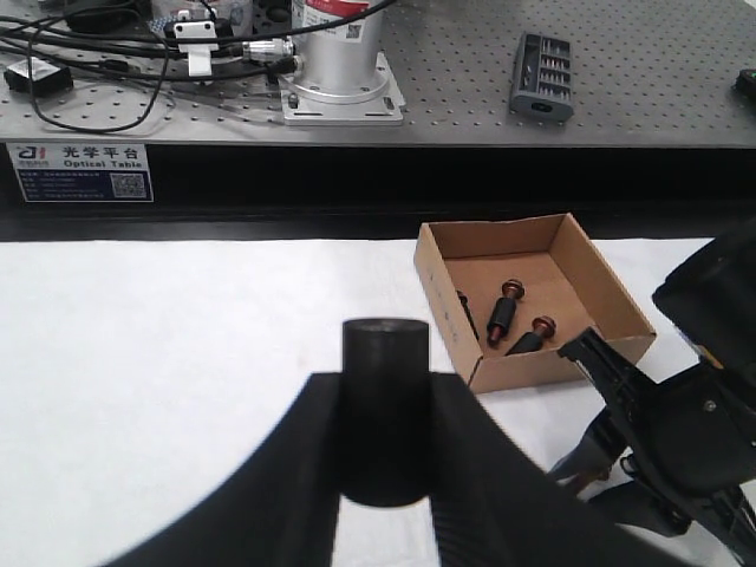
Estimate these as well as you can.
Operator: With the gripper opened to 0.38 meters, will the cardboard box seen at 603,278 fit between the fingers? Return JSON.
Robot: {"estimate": true}
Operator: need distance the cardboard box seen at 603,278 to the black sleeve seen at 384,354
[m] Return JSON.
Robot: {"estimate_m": 0.439}
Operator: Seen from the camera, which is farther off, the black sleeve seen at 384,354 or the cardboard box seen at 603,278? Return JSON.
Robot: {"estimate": "cardboard box"}
